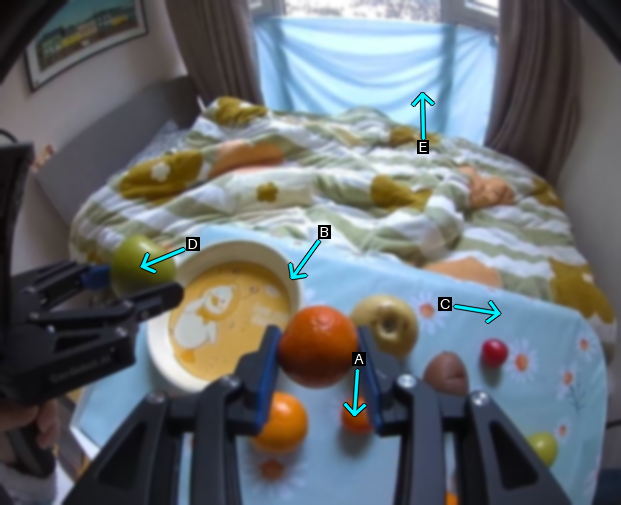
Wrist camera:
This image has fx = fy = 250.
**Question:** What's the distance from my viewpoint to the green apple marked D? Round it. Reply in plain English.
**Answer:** The green apple marked D sits 14 cm from the camera.

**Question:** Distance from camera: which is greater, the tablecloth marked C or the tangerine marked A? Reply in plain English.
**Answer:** For the tablecloth marked C versus the tangerine marked A, the deeper object is the tablecloth.

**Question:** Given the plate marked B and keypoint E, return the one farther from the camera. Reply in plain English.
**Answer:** Of the plate marked B and keypoint E, the one with the larger depth is keypoint E.

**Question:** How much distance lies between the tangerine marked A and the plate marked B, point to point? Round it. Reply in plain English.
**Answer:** distance from the tangerine marked A to the plate marked B is roughly 16 cm

